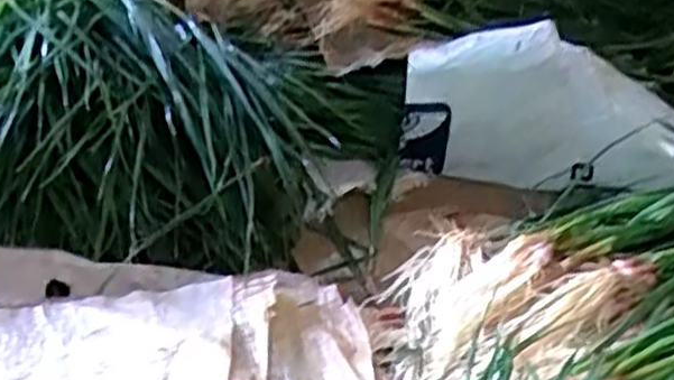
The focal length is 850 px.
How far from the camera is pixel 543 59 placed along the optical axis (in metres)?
1.227

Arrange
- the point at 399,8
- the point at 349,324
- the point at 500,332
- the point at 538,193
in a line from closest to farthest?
the point at 500,332 < the point at 349,324 < the point at 538,193 < the point at 399,8

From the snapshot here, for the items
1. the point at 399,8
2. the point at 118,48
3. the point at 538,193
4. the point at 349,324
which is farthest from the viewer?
the point at 399,8

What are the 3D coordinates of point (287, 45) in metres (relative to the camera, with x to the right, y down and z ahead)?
(-0.076, -0.222, 1.305)

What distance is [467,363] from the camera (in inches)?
27.08

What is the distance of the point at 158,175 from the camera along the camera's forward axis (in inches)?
39.80

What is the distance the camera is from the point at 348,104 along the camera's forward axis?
4.070 ft

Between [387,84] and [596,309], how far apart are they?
1.949 ft

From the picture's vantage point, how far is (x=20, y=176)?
3.125 feet

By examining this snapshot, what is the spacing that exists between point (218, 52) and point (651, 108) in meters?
0.635

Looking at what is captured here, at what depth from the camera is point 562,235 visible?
32.87 inches

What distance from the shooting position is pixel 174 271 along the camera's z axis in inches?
37.11

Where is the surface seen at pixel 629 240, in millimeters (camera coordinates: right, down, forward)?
(298, 51, 861)

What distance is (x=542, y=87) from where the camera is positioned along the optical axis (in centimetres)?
123.5

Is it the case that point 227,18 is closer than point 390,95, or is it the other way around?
point 390,95

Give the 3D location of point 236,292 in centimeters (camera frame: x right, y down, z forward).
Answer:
(-10.9, 11.0, 91.8)

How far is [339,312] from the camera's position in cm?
92.9

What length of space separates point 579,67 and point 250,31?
0.511 meters

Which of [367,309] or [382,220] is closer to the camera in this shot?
[367,309]

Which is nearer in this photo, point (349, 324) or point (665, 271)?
point (665, 271)

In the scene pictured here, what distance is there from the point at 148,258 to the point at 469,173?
559 mm

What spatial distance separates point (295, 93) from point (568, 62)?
15.70 inches

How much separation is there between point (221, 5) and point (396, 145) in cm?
38.0
